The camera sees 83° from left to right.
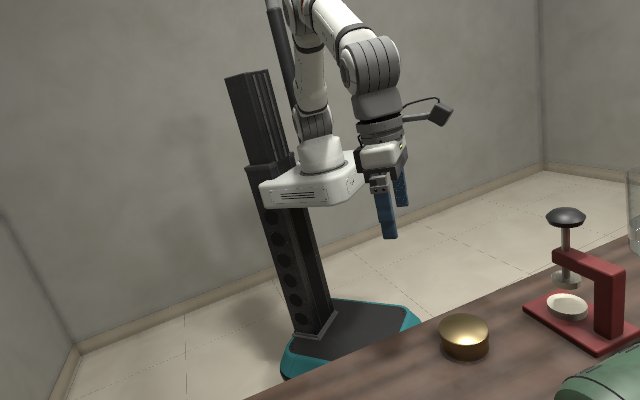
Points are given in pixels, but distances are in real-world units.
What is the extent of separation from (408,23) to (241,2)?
1.123 meters

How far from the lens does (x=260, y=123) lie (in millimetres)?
1173

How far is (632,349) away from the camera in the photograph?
0.312m

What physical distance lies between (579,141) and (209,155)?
2.801 meters

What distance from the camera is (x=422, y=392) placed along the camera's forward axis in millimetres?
481

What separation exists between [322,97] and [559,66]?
2.691 meters

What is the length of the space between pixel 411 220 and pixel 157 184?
1825 mm

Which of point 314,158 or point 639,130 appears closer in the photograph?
point 314,158

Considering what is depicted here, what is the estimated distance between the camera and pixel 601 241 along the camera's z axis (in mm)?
2046

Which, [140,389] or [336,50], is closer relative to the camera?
[336,50]

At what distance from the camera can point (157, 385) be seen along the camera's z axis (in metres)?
1.780

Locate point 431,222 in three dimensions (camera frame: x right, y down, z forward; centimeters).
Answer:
(85.3, 17.2, 276.6)

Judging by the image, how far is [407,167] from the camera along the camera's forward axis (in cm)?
271.2

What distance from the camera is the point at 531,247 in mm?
2149

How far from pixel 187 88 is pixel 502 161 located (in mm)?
2506

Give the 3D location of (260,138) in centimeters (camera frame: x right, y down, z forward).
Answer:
(-19.5, -20.2, 118.6)

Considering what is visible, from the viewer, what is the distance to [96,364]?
2.056 metres

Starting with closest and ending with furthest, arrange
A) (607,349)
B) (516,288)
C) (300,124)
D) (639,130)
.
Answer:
(607,349), (516,288), (300,124), (639,130)

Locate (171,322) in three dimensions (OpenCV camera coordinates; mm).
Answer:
(-939, 775, 2288)

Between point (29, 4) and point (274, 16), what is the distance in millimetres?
1393

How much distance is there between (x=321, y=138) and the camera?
1.135 metres

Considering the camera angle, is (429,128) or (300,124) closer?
(300,124)

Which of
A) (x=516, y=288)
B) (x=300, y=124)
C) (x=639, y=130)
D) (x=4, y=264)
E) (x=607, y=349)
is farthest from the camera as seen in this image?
(x=639, y=130)
